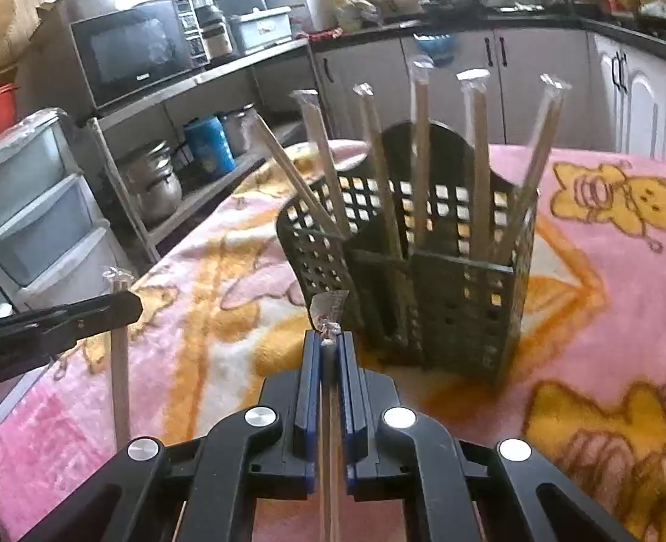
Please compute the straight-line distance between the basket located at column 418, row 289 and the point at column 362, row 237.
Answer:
about 5.4 centimeters
